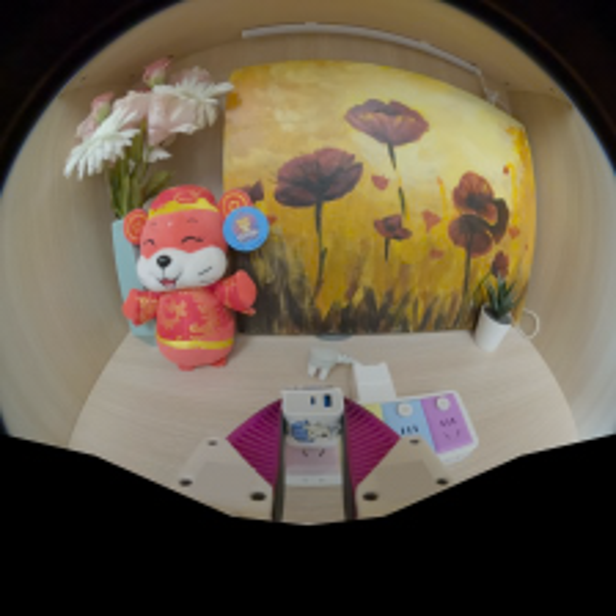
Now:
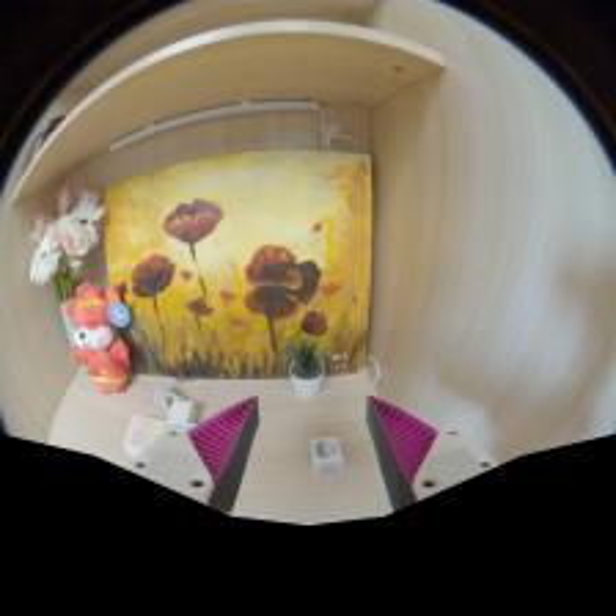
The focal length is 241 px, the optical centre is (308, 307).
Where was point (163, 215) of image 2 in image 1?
[345, 106]
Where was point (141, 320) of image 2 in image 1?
[284, 243]
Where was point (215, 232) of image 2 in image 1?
[421, 141]
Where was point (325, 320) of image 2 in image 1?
[507, 264]
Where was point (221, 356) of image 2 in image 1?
[405, 299]
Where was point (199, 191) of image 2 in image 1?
[395, 94]
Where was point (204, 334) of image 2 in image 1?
[392, 266]
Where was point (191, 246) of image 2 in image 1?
[390, 148]
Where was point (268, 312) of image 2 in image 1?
[468, 245]
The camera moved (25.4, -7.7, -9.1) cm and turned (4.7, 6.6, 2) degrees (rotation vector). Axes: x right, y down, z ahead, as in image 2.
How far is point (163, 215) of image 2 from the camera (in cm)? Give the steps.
Match in image 1: (345, 106)
Lens distortion: too large to triangulate
Estimated depth ~ 32.7 cm
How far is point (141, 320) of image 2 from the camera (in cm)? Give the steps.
Match in image 1: (284, 243)
Lens distortion: too large to triangulate
Estimated depth ~ 37.8 cm
